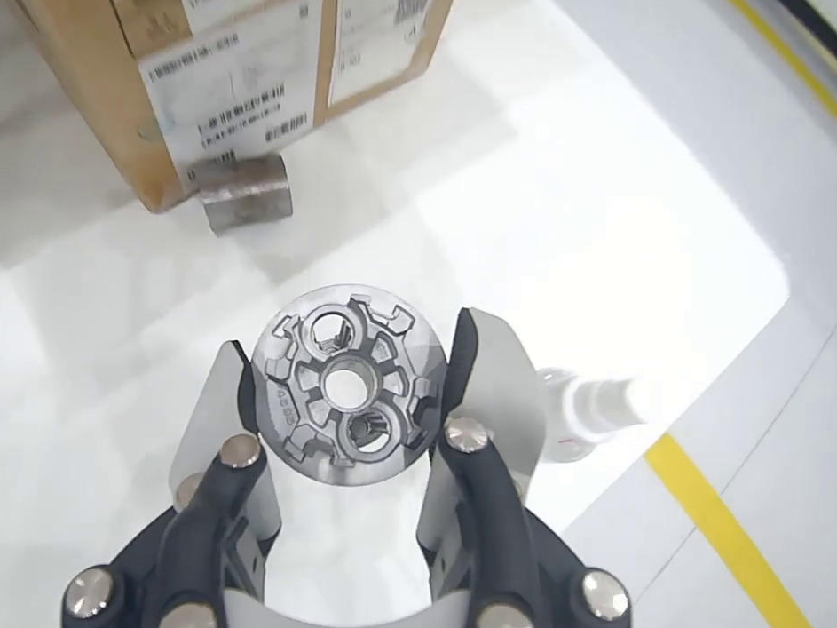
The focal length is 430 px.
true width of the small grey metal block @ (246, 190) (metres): 0.051
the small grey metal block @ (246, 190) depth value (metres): 0.246
